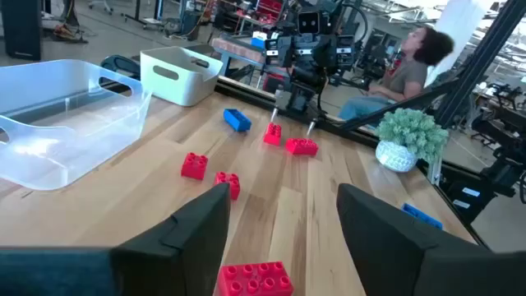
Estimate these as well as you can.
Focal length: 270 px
**Question:** Please say if the red block at pixel column 256, row 278 is on the left or right of the tool.
**Answer:** left

**Question:** Along the approach direction, how far is the red block at pixel column 256, row 278 past the fingertips? I need it in inches.
**Answer:** 3.8 inches

